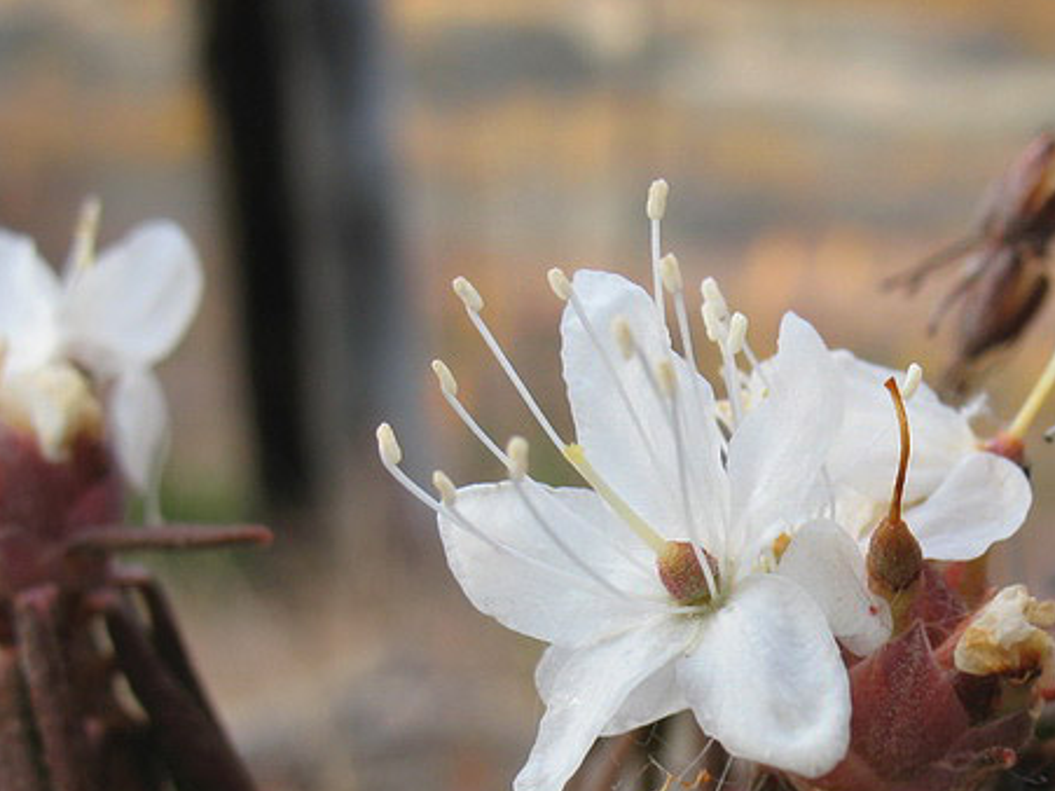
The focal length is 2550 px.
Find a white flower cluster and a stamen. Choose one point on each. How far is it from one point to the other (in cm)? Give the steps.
White flower cluster: pixel (702, 525), depth ≈ 6.0 cm
Stamen: pixel (501, 359), depth ≈ 6.4 cm
Offset in the image plane ≈ 0.7 cm
Depth offset = 6.4 - 6.0 = 0.4 cm
Total distance = √(offset in the image plane² + depth offset²) = √(0.7² + 0.4²) = 0.8 cm
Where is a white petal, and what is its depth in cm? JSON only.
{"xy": [642, 410], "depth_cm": 6.1}
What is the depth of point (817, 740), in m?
0.055
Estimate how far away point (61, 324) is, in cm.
7.7
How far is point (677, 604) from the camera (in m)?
0.060
